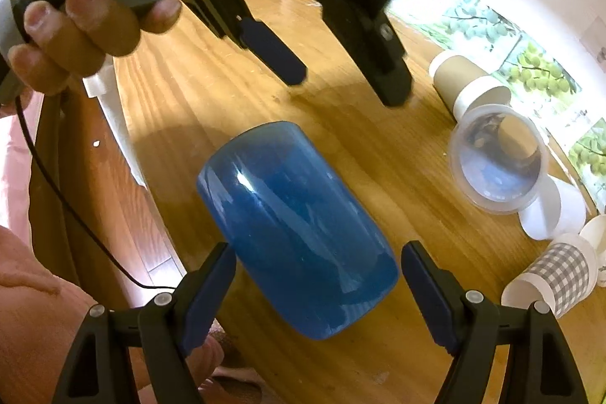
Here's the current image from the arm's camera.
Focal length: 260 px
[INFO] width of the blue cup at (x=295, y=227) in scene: 6.0cm
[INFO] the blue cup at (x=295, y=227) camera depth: 10.4cm
